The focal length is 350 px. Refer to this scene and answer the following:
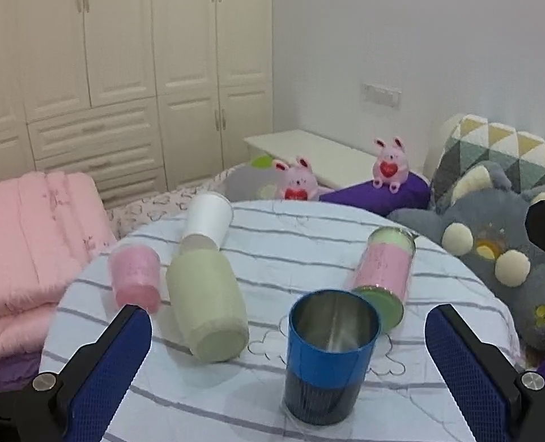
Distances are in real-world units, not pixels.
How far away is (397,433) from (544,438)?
239mm

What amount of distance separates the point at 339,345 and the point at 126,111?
1924 mm

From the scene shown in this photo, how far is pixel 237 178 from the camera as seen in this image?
1.485 metres

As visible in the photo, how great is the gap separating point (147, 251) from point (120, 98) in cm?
167.9

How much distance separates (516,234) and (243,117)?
182.2 centimetres

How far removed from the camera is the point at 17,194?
1.074m

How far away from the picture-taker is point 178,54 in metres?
1.806

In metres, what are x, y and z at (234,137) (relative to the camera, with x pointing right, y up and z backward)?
(-0.250, 0.537, -2.211)

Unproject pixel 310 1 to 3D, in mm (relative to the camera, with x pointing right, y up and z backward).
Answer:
(199, 1202, -1634)

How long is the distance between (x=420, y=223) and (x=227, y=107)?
156.4cm

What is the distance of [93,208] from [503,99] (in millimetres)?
1508

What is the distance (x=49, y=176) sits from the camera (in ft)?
4.340

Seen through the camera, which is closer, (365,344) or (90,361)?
(90,361)

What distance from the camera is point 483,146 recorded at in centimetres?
91.9

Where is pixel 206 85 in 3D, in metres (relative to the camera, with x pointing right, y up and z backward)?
(-0.405, 0.817, -1.976)

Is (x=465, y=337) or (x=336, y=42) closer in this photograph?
(x=465, y=337)

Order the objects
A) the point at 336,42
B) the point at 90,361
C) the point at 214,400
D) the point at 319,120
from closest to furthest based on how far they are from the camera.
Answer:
the point at 90,361 < the point at 214,400 < the point at 336,42 < the point at 319,120

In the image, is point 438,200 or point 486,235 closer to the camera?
point 486,235

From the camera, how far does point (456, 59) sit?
3.494 ft

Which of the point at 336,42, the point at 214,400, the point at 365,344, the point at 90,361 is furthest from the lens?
the point at 336,42

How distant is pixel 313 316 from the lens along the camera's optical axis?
248 mm

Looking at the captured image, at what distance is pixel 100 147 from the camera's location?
178.8 cm

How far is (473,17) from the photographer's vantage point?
3.074 feet
